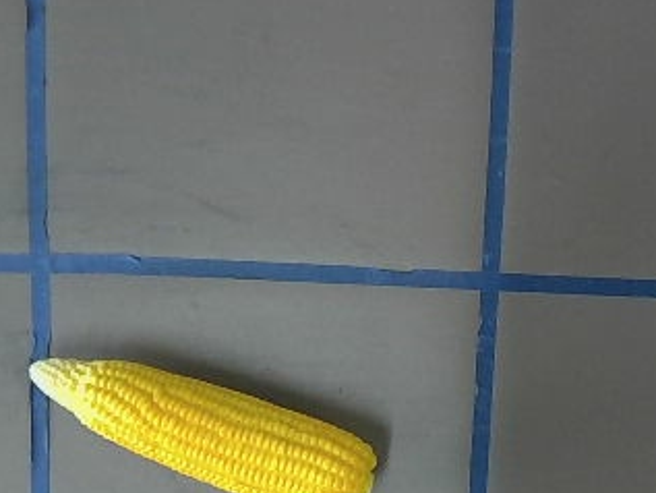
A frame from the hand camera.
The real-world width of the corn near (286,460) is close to 0.047 metres.
